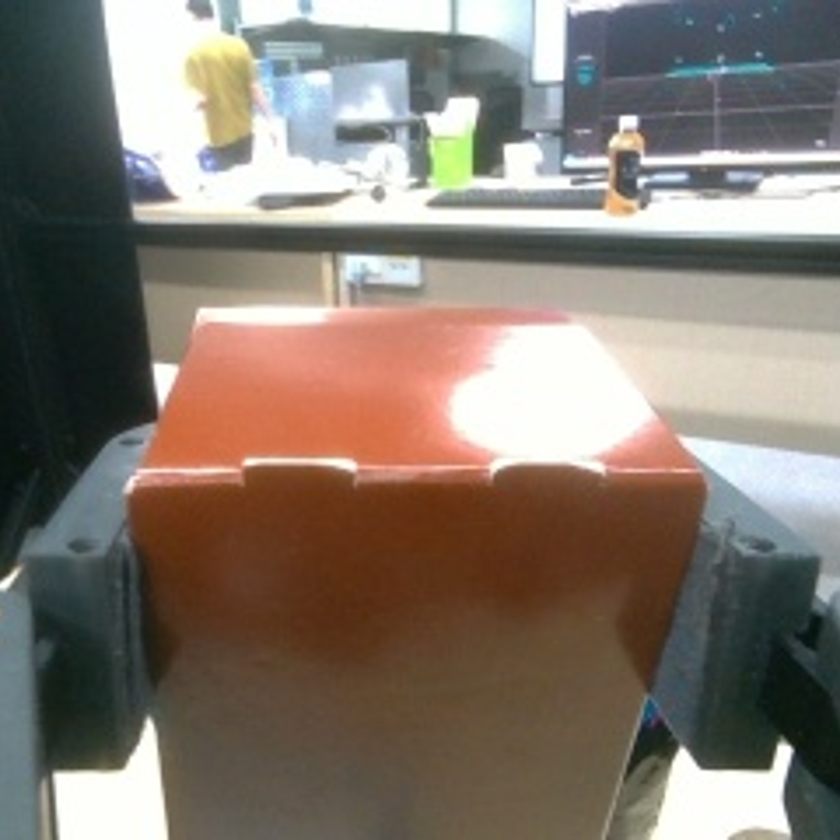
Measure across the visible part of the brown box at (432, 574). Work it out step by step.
True size ≈ 5.4 cm
Opposite edges: (148, 574), (680, 574)
Apparent size = 680 − 148 = 532 px
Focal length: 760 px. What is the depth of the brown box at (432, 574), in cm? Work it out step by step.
Depth = focal length × true size ÷ apparent size = 760 × 5.4 ÷ 532 = 7.7 cm
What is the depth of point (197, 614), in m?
0.078
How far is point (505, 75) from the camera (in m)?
3.848
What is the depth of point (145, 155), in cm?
182.2
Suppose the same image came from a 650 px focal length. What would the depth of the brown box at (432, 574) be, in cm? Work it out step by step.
Depth = focal length × true size ÷ apparent size = 650 × 5.4 ÷ 532 = 6.6 cm
